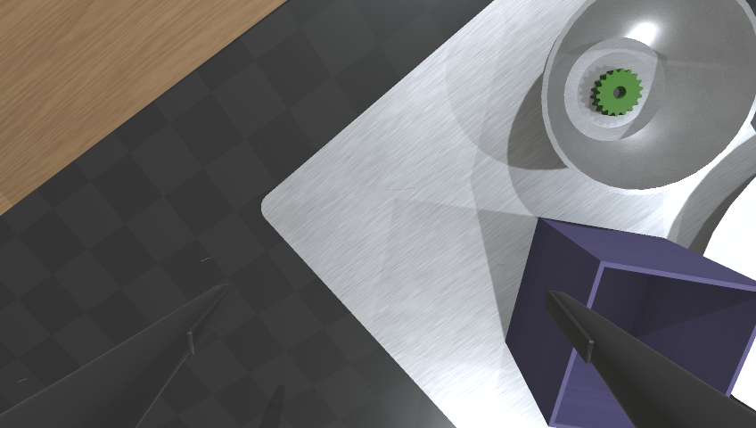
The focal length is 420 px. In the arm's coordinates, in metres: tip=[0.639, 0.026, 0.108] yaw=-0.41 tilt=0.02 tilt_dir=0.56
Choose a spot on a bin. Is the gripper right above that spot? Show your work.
Bin: at (632, 302)
Where the gripper would land: (387, 193)
Gap right in the image ≈ 0.175 m
Gap up in the image ≈ -0.076 m
Image right, in the arm's axes = (cos(yaw), sin(yaw)) = (cos(-0.41), sin(-0.41)) = (0.917, -0.399)
Image up, in the arm's axes = (-sin(yaw), cos(yaw)) = (0.399, 0.917)
Move = gap right × image right + gap up × image up = 0.175 × (0.917, -0.399) + (-0.076) × (0.399, 0.917) = (0.130, -0.140) m
Target = tip + move = (0.639, 0.026) + (0.130, -0.140) = (0.769, -0.114) m
Distance to move = √(0.130² + (-0.140)²) = 0.191 m
Lined up (within 0.02 m)? 0.191 ≥ 0.02, so no
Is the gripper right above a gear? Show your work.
Gear: at (625, 92)
Where the gripper would land: (387, 193)
Gap right in the image ≈ 0.144 m
Gap up in the image ≈ 0.066 m
Image right, in the arm's axes = (cos(yaw), sin(yaw)) = (cos(-0.41), sin(-0.41)) = (0.917, -0.399)
Image up, in the arm's axes = (-sin(yaw), cos(yaw)) = (0.399, 0.917)
Move = gap right × image right + gap up × image up = 0.144 × (0.917, -0.399) + 0.066 × (0.399, 0.917) = (0.158, 0.003) m
Target = tip + move = (0.639, 0.026) + (0.158, 0.003) = (0.797, 0.029) m
Distance to move = √(0.158² + 0.003²) = 0.158 m
Lined up (within 0.02 m)? 0.158 ≥ 0.02, so no
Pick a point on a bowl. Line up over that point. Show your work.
Bowl: at (677, 93)
Where the gripper would land: (387, 193)
Gap right in the image ≈ 0.176 m
Gap up in the image ≈ 0.066 m
Image right, in the arm's axes = (cos(yaw), sin(yaw)) = (cos(-0.41), sin(-0.41)) = (0.917, -0.399)
Image up, in the arm's axes = (-sin(yaw), cos(yaw)) = (0.399, 0.917)
Move = gap right × image right + gap up × image up = 0.176 × (0.917, -0.399) + 0.066 × (0.399, 0.917) = (0.188, -0.010) m
Target = tip + move = (0.639, 0.026) + (0.188, -0.010) = (0.827, 0.016) m
Distance to move = √(0.188² + (-0.010)²) = 0.188 m
Lined up before the move (within 0.02 m)? 0.188 ≥ 0.02, so no
